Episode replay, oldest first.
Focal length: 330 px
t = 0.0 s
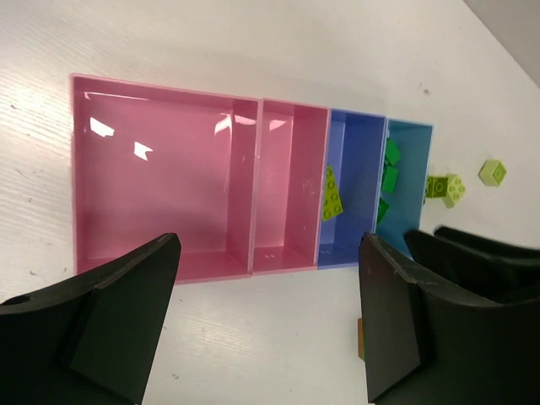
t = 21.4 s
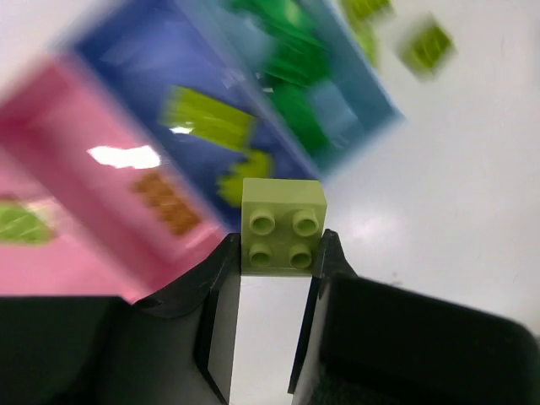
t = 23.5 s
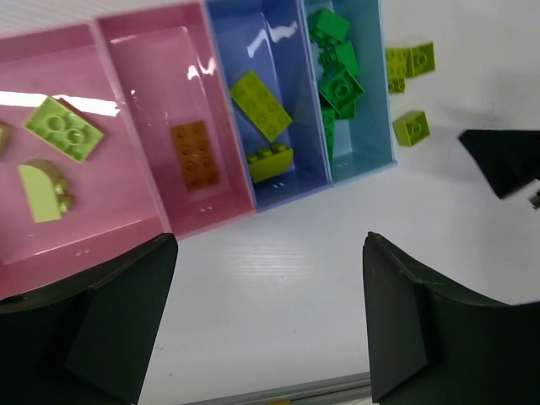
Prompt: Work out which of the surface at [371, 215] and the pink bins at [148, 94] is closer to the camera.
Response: The pink bins at [148, 94]

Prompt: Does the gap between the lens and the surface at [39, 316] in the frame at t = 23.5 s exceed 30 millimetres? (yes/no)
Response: Yes

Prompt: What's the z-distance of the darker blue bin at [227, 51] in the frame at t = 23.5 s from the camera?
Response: 308 millimetres

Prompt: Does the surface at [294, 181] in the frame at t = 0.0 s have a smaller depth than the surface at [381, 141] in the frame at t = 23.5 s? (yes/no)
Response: No

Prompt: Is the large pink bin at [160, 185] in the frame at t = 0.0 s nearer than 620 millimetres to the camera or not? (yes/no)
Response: Yes

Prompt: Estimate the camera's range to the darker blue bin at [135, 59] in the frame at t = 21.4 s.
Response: 253 millimetres

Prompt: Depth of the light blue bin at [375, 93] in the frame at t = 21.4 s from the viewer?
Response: 232 millimetres

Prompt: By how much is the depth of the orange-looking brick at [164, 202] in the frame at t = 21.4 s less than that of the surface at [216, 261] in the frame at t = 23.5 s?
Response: 87 millimetres

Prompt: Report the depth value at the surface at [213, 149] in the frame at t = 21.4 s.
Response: 276 millimetres

